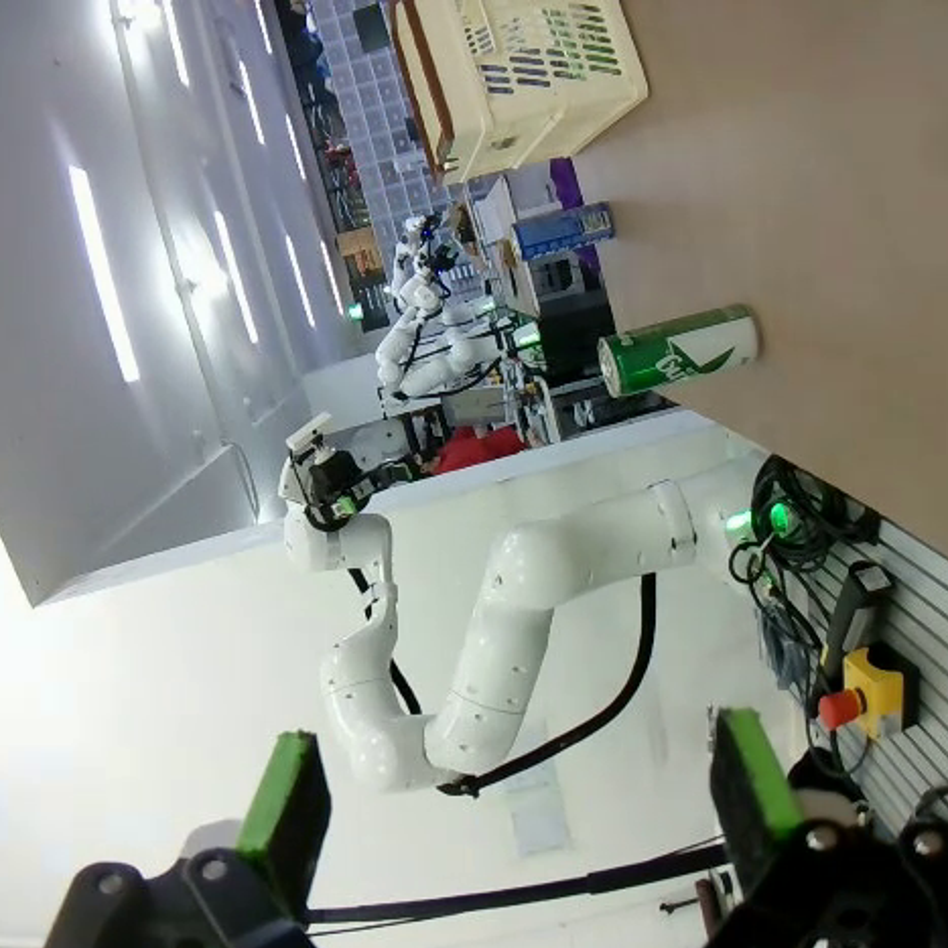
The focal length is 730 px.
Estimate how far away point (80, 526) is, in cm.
233.9
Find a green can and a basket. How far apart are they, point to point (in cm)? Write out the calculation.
Green can: pixel (681, 348), depth ~ 57.2 cm
Basket: pixel (524, 59), depth ~ 59.7 cm
Gap across the image ~ 31.2 cm
Depth gap = 59.7 - 57.2 = 2.5 cm
Straight-line distance = sqrt(gap across the image**2 + depth gap**2) = sqrt(31.2**2 + 2.5**2) = 31.3 cm
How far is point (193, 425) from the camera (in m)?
3.514
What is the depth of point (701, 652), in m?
1.951
